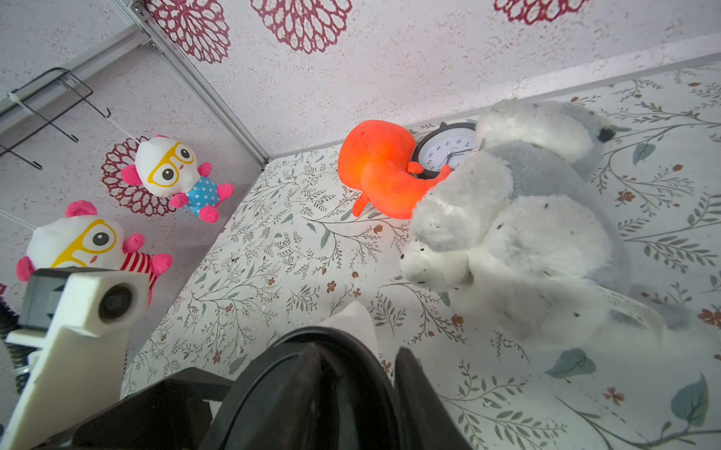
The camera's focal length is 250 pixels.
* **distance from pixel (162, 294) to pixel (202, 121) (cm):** 41.7
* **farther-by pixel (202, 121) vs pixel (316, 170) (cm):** 8.8
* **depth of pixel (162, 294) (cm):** 56.5
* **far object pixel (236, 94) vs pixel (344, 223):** pixel (236, 94)
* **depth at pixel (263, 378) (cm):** 11.8
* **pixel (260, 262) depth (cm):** 47.9
